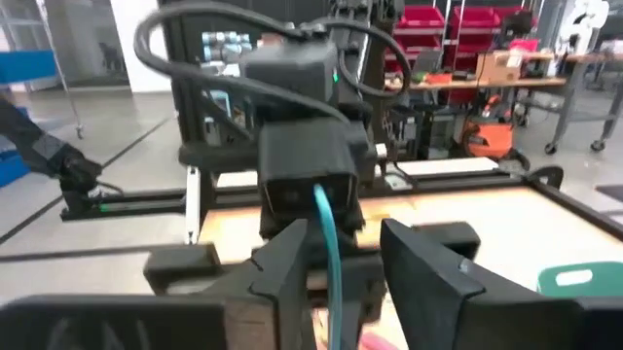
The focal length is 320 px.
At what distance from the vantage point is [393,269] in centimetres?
9.1

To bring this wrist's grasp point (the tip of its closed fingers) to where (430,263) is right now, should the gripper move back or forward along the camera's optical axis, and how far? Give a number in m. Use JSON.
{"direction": "back", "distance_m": 0.038}

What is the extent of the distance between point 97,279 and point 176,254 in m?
1.949

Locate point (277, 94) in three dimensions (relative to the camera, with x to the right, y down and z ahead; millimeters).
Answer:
(-19, -42, 165)

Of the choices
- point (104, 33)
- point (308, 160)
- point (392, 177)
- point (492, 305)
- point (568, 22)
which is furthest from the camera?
point (104, 33)

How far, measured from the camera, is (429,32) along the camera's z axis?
396.5 cm

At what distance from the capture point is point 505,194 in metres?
0.673

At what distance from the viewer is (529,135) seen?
3.557m

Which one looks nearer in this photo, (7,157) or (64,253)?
(64,253)

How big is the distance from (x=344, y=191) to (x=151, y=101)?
593.1cm

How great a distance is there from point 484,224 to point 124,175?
301.6cm

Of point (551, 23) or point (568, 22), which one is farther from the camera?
point (551, 23)

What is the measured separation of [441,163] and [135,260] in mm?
1813

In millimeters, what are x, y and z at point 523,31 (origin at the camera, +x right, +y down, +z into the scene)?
(2372, -1630, 3540)

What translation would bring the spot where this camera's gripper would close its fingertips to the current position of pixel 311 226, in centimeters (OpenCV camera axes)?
(-1.2, 1.0, 6.5)

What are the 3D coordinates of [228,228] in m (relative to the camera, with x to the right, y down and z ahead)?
(-0.157, 0.098, 0.576)

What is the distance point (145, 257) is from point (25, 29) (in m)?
3.754

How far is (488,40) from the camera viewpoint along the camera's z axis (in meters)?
3.843

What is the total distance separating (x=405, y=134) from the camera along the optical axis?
283.8cm

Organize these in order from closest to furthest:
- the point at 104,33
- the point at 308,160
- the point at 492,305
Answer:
the point at 492,305 < the point at 308,160 < the point at 104,33

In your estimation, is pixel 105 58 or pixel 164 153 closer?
pixel 164 153

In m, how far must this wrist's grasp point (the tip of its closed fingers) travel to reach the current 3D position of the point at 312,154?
0.051

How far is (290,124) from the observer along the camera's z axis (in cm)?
16.0

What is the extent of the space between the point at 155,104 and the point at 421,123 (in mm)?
4333

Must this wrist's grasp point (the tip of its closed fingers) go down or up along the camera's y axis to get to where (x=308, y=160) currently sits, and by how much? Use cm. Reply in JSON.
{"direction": "up", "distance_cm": 2.5}

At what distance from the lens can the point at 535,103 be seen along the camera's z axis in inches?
131.60

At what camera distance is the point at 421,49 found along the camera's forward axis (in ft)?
13.138
